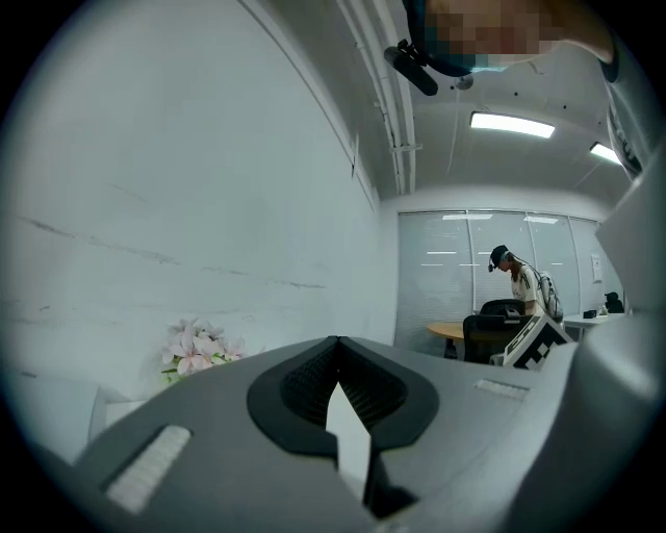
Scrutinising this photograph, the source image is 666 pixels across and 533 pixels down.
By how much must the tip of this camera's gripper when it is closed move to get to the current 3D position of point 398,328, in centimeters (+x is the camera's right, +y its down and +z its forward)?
(87.2, 84.2, 189.9)

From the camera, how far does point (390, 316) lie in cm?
203.6

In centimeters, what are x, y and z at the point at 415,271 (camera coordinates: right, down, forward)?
(114.1, 10.0, 206.9)

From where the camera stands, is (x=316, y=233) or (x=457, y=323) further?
(x=457, y=323)

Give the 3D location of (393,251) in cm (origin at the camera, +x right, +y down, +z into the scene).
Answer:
(86.8, -18.7, 221.6)

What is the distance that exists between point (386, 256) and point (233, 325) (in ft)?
7.07

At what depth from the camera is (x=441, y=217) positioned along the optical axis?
203.5 cm

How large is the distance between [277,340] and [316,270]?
37.8 cm

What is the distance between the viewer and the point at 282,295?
1.861 ft

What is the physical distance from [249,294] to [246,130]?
524mm

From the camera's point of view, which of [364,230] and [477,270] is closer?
[364,230]

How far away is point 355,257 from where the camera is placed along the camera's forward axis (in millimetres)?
1298

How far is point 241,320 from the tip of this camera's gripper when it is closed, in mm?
424

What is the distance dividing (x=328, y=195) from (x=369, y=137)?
1.96m

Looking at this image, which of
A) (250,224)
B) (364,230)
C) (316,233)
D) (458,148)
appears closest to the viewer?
(250,224)

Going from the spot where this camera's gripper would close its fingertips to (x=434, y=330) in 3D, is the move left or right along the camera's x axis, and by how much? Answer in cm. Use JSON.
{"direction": "right", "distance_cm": 95.8}

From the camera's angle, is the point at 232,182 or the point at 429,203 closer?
the point at 232,182

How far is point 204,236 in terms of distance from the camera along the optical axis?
12.46 inches

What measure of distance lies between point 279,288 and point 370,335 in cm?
173.2

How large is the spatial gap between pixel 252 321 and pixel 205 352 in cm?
22.8

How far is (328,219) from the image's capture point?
880 mm

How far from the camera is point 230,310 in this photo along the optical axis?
37.8cm

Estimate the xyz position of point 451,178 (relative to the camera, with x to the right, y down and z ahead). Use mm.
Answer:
(1890, -1392, 2022)

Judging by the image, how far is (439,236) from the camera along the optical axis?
2.01m

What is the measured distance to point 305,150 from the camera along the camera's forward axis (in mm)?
658

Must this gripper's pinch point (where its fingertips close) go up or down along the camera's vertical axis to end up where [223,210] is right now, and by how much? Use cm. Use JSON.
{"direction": "up", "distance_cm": 19.6}

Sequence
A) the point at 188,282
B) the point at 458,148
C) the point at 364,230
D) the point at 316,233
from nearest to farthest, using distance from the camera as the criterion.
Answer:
the point at 188,282 < the point at 316,233 < the point at 364,230 < the point at 458,148
